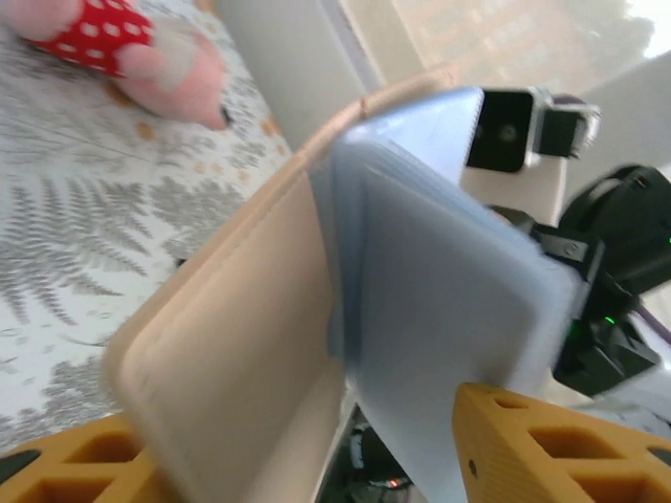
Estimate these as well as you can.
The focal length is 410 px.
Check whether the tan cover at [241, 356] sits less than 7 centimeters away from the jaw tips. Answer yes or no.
Yes
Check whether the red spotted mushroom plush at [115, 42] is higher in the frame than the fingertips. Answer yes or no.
Yes
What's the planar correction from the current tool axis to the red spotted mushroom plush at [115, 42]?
Left 17.7 centimeters, then up 8.3 centimeters
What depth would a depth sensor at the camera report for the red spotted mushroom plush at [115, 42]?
Approximately 32.5 centimeters
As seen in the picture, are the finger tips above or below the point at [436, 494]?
Above
